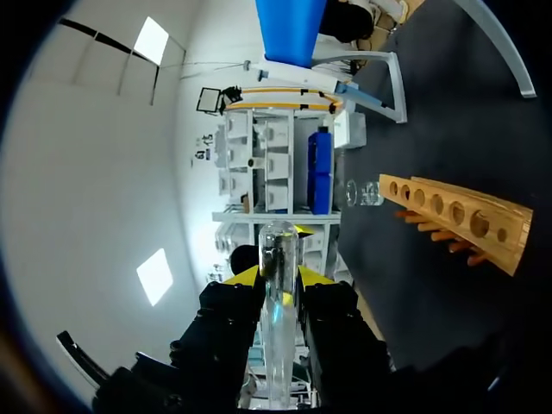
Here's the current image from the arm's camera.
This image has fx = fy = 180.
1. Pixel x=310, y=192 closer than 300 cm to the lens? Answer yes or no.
yes
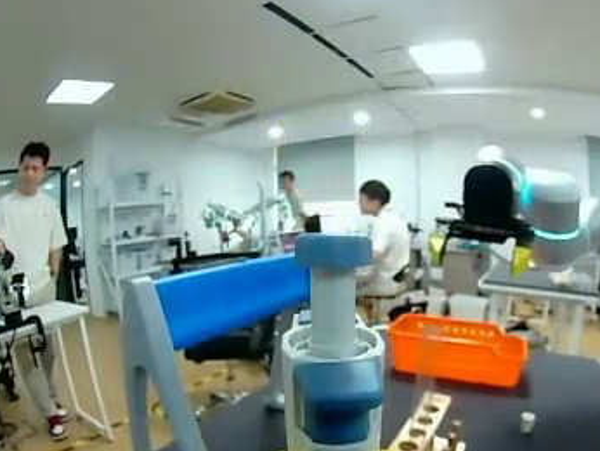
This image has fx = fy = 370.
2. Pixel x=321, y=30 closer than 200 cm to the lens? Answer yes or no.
no
